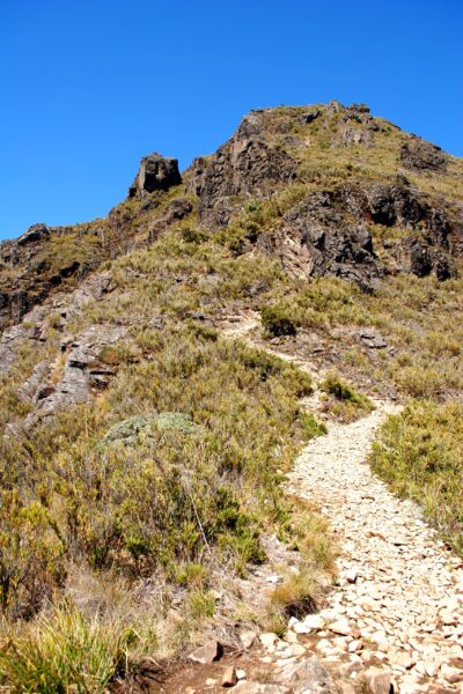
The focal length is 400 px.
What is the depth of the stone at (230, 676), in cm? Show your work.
Endpoints: (229, 666), (229, 687)
Real size ≈ 16.0 cm
Size in the image = 687 - 666 = 21 px
Depth = focal length × real size / size in the image = 400 × 16.0 / 21 = 304.8 cm
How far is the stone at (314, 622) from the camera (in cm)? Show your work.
Endpoints: (303, 622), (325, 622)
Real size ≈ 22.2 cm
Size in the image = 325 - 303 = 22 px
Depth = focal length × real size / size in the image = 400 × 22.2 / 22 = 403.6 cm
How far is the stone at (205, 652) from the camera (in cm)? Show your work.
Endpoints: (189, 659), (221, 644)
Real size ≈ 31.0 cm
Size in the image = √((221 - 189)² + (659 - 644)²) = 35 px
Depth = focal length × real size / size in the image = 400 × 31.0 / 35 = 354.3 cm
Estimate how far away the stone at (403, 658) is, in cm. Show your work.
Endpoints: (392, 661), (414, 661)
Real size ≈ 19.2 cm
Size in the image = 414 - 392 = 22 px
Depth = focal length × real size / size in the image = 400 × 19.2 / 22 = 349.1 cm
